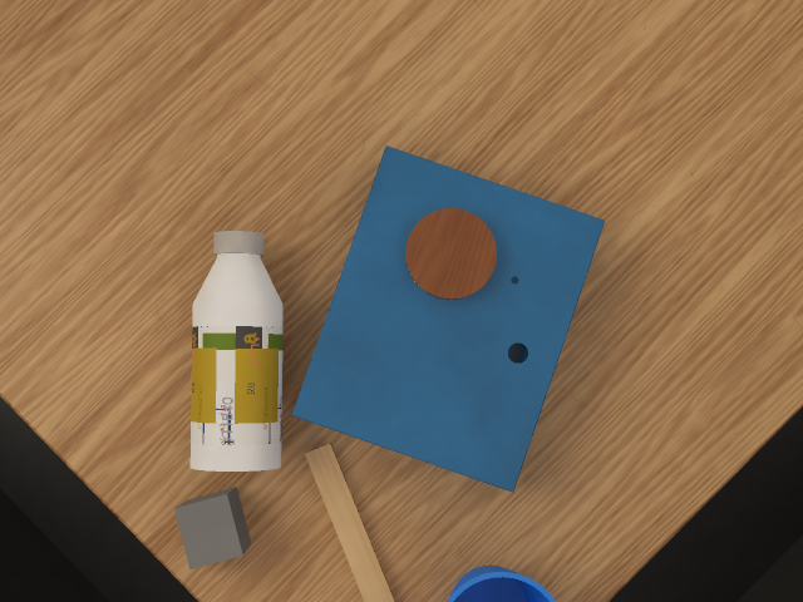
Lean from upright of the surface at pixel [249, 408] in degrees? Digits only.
66
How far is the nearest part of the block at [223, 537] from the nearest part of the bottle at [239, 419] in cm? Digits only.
1.5
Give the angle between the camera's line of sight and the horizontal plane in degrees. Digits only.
87
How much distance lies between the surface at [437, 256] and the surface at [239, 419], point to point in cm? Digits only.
14.8
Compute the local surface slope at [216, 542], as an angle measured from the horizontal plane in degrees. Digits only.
0
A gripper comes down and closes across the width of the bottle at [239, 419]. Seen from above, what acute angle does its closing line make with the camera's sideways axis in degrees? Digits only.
1
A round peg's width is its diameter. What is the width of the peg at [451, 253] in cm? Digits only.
5.3
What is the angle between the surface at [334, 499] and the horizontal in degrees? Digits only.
0
